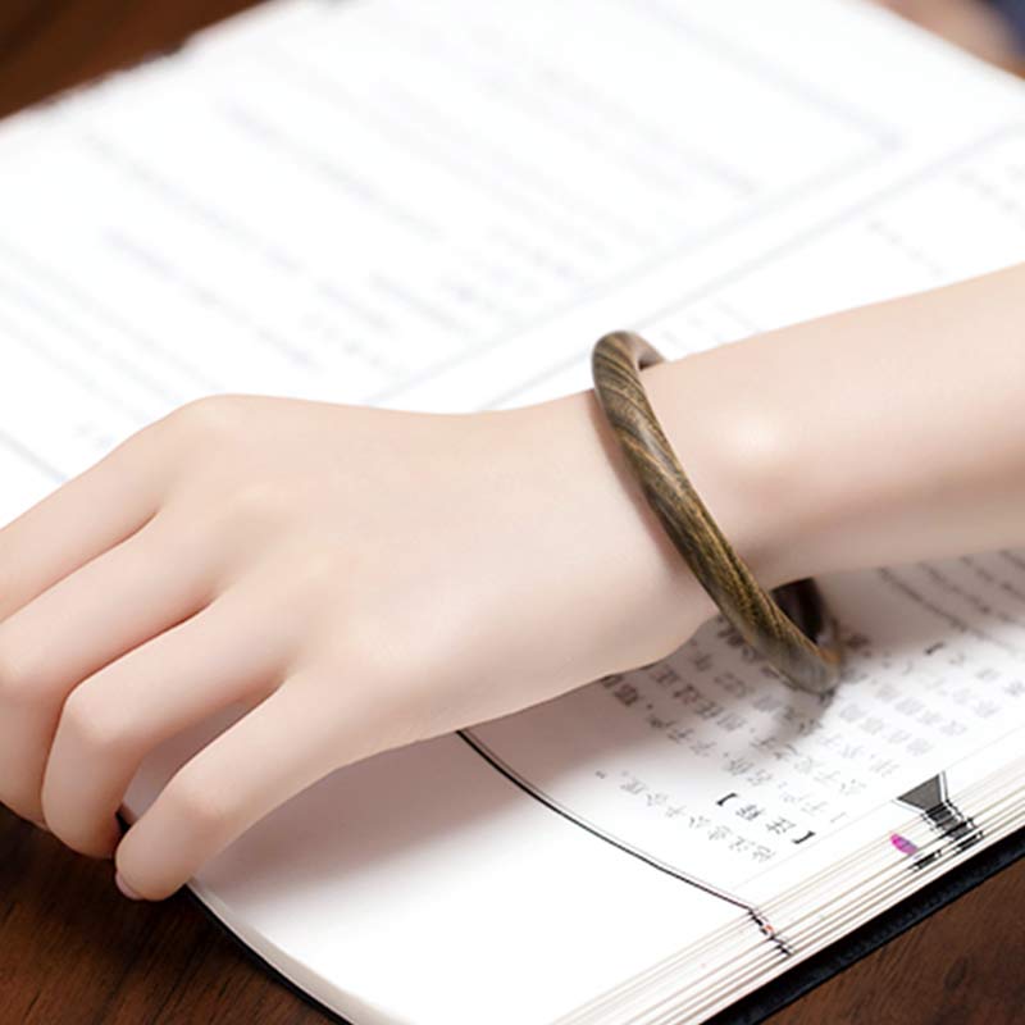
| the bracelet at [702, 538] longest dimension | 2.8 inches |
